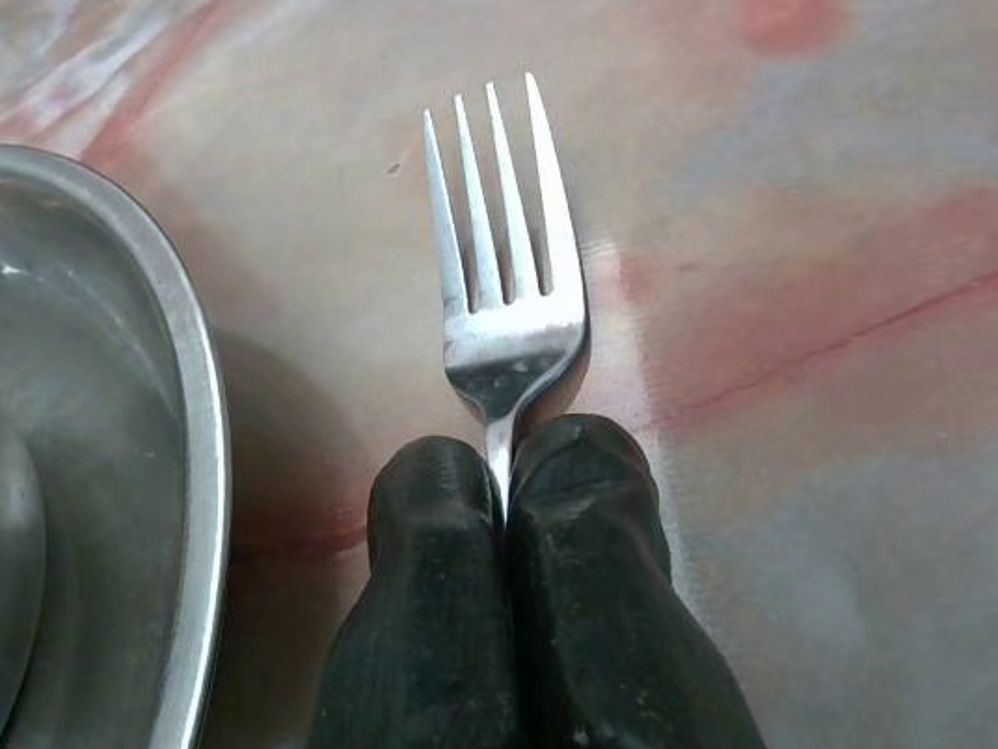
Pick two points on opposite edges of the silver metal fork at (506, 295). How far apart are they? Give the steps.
Real size ~ 2.3 cm
Opposite edges: (444, 301), (583, 289)
Size in pixels = sqrt((583 - 444)**2 + (301 - 289)**2) = 140 px
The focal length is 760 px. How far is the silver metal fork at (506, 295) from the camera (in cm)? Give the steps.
Depth = focal length * real size / size in pixels = 760 * 2.3 / 140 = 12.5 cm
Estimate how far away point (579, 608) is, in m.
0.065
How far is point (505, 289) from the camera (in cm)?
12.6
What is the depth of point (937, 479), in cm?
9.1
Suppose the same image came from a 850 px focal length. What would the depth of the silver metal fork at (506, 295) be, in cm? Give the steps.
Depth = focal length * real size / size in pixels = 850 * 2.3 / 140 = 14.0 cm
